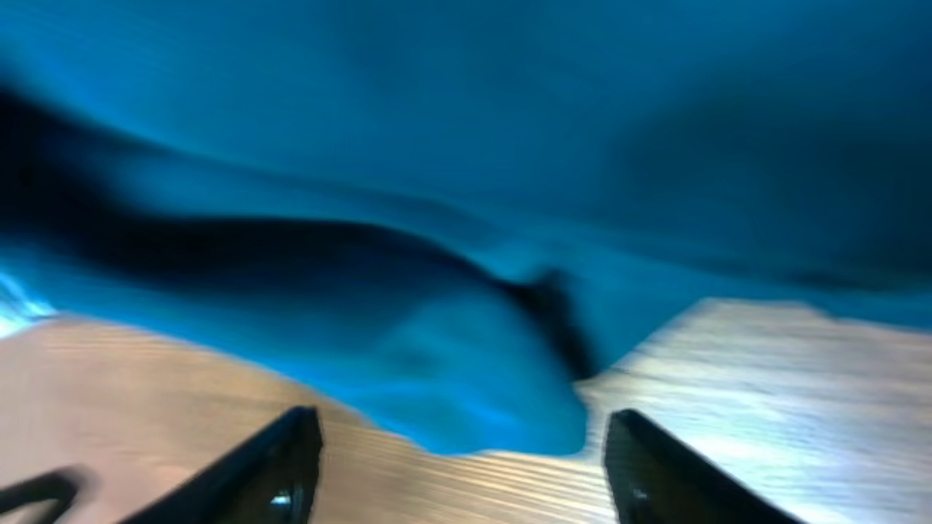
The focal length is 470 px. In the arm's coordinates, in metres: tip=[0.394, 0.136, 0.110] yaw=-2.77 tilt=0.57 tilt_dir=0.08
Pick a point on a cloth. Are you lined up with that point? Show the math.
Cloth: at (658, 155)
Going straight down, the gripper lands at: (613, 283)
Error right in the picture ≈ 0.012 m
Error up in the picture ≈ 0.051 m
Picture right, in the arm's axes = (cos(yaw), sin(yaw)) = (cos(-2.77), sin(-2.77)) = (-0.932, -0.363)
Picture up, in the arm's axes = (-sin(yaw), cos(yaw)) = (0.363, -0.932)
Move = error right · picture right + error up · picture up = 0.012 · (-0.932, -0.363) + 0.051 · (0.363, -0.932) = (0.007, -0.052) m
Goal = tip + move = (0.394, 0.136) + (0.007, -0.052) = (0.401, 0.084) m
Length of the move = √(0.007² + (-0.052)²) = 0.052 m
Lined up (within 0.02 m)? 0.052 ≥ 0.02, so no
